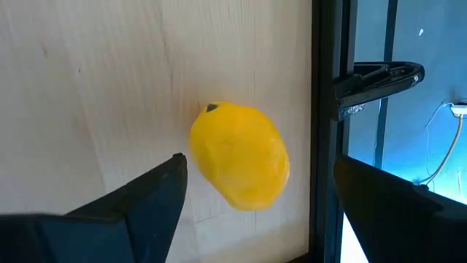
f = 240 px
what is distance of the yellow lemon at pixel x=241, y=158 to the camera
Report lengths in cm. No need to be exact. Reply in plain English.
The camera is separated from the yellow lemon at pixel x=241, y=158 by 11 centimetres.
Does the width of the yellow lemon at pixel x=241, y=158 exceed 3 centimetres? Yes or no?
yes
Please report the distance between the lens and the black frame rail at pixel x=329, y=109. Report lengths in cm. No need to be exact. Reply in plain English.
The camera is separated from the black frame rail at pixel x=329, y=109 by 16 centimetres.
If you measured straight from the black frame rail at pixel x=329, y=109 to the yellow lemon at pixel x=241, y=158 with a ruler, what would you get in cm? No need to be exact. Reply in plain English.
A string stretched from the black frame rail at pixel x=329, y=109 to the yellow lemon at pixel x=241, y=158 would measure 8 centimetres.
